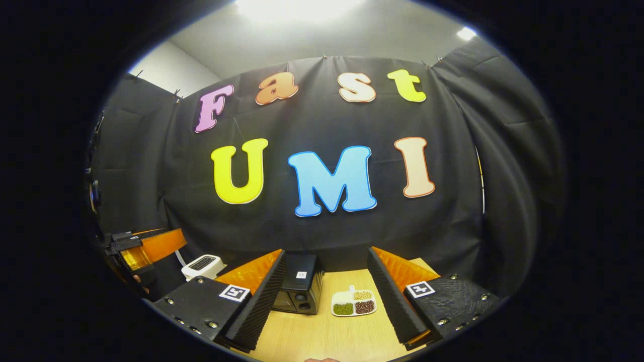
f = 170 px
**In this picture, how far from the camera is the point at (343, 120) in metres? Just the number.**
0.610

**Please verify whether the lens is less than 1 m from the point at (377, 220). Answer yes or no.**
yes

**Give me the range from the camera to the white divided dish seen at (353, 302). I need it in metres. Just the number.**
0.410

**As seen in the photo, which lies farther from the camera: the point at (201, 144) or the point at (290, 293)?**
point at (201, 144)

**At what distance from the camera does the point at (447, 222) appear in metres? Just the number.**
0.573

